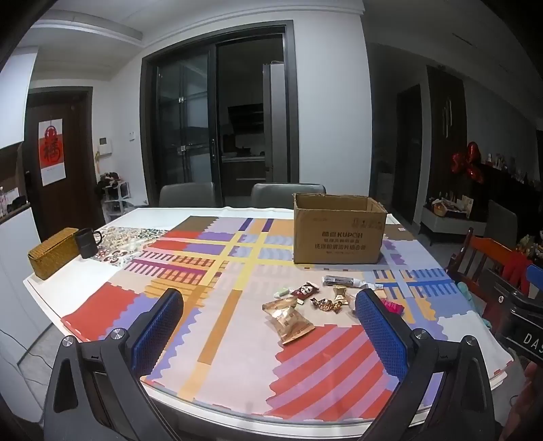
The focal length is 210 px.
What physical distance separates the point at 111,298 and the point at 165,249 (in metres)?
0.259

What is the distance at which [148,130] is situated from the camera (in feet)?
5.607

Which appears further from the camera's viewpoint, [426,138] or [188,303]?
[426,138]

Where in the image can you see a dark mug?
(87, 243)

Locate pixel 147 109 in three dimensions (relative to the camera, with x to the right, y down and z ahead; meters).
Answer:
(-1.238, -1.241, 1.594)

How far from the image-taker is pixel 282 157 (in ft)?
5.607

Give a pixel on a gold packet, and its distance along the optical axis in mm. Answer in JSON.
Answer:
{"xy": [290, 317], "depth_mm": 327}

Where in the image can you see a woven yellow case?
[51, 253]

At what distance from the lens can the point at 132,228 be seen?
808 mm

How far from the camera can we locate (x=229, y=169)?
364.7cm

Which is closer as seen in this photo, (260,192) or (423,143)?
(260,192)

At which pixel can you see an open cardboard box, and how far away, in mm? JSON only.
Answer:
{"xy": [339, 231], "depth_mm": 479}

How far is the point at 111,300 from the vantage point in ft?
1.254

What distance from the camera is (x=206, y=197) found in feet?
3.664

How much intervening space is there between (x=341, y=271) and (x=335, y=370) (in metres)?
0.277

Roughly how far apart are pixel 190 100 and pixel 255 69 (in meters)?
2.080

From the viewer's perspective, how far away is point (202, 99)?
157.1 centimetres

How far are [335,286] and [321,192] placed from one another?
0.615 m

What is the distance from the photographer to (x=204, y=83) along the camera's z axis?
4.931 ft

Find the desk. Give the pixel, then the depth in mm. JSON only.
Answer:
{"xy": [217, 343], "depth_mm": 310}

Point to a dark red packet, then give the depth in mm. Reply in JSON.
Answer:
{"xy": [306, 292], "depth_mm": 408}

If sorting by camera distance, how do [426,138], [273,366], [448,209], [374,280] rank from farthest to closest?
[426,138] → [448,209] → [374,280] → [273,366]

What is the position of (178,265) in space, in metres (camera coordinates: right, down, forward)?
(-0.251, 0.096, 0.538)
